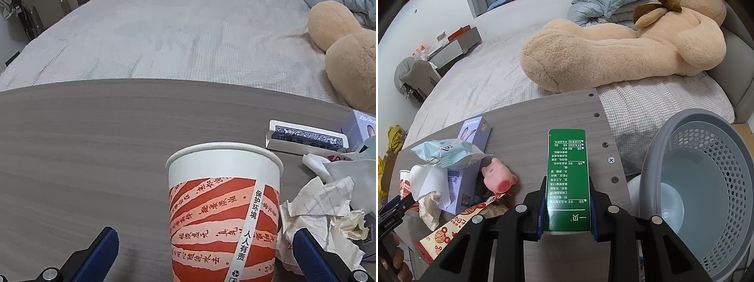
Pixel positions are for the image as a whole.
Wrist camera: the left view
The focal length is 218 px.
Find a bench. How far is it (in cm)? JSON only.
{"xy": [64, 150], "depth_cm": 18.4}
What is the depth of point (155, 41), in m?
0.48
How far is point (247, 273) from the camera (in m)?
0.09
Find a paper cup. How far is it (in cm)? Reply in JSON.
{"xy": [224, 225], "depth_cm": 9.4}
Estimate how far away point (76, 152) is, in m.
0.18
